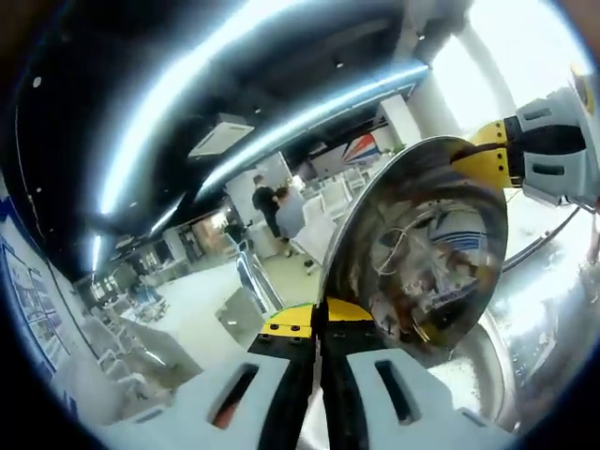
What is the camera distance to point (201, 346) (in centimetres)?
94.9

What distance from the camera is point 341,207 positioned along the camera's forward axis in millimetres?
2973

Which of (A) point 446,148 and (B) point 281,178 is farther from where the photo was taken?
(B) point 281,178

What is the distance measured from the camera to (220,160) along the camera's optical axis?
406.5 cm

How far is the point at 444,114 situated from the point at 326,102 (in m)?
3.11

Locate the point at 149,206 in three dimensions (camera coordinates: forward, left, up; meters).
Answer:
(3.814, 3.919, 0.197)

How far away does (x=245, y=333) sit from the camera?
1356 millimetres

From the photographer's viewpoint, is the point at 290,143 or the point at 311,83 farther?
the point at 290,143

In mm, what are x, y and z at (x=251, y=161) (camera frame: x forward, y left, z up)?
(4663, 1351, 1308)

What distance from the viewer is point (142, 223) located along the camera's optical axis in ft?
13.72

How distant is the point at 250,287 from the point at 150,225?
614.1 cm

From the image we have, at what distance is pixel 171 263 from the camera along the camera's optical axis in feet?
14.75

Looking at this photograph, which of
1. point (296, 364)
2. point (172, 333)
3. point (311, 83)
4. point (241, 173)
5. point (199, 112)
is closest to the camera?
point (296, 364)

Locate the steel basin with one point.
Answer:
(534, 329)

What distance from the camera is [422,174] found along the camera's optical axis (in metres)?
0.12

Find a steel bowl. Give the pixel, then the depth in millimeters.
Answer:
[422,253], 149 millimeters

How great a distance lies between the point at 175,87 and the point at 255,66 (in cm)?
104.6

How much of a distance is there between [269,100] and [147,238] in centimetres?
492.9

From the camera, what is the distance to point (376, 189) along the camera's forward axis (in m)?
0.11
